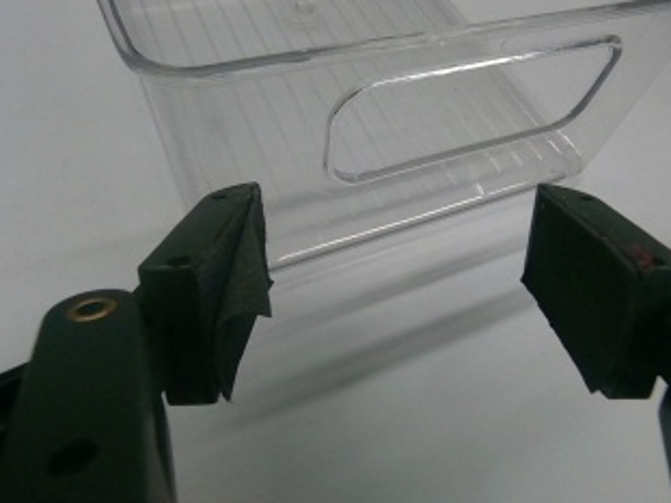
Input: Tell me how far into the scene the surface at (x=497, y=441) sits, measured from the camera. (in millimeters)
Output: 132 mm
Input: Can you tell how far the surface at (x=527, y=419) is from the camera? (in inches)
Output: 5.3 in
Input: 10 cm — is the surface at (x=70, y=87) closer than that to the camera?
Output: no
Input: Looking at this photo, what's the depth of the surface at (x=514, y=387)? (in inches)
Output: 5.5 in
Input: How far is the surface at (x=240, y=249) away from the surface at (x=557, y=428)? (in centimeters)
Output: 10.8 cm
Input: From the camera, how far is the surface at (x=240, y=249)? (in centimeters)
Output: 9.2 cm
